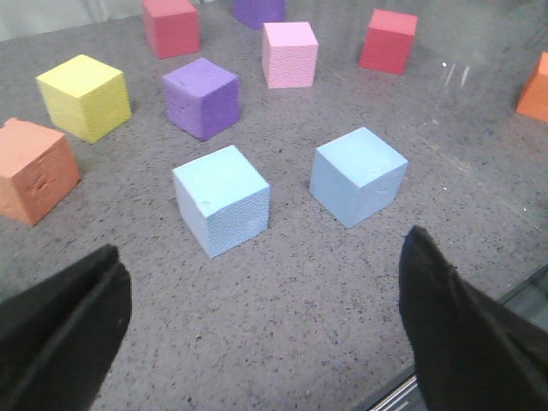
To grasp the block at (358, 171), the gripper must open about 8 cm.
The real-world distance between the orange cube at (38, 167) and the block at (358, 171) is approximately 27 cm.
